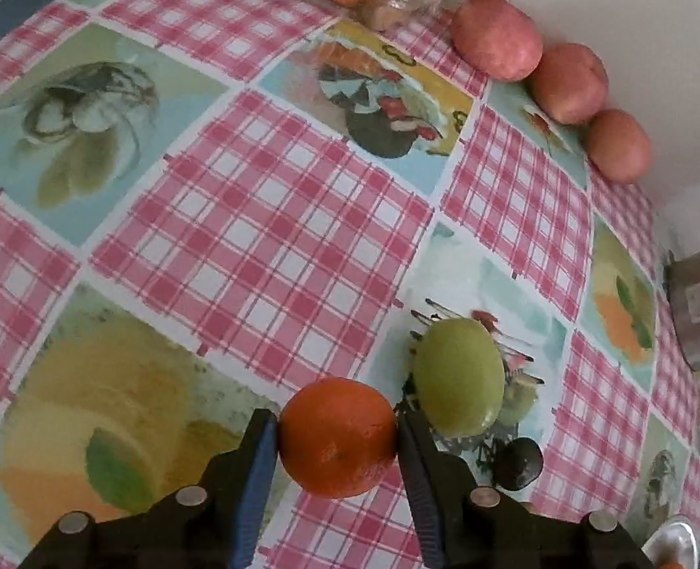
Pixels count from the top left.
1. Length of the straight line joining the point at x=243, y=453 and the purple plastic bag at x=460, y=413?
I'd need a view that shows the purple plastic bag, and this one doesn't.
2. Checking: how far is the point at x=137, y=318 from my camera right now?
Approximately 5.5 in.
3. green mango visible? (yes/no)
Yes.
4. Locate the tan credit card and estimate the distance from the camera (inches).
I can't see the tan credit card here.
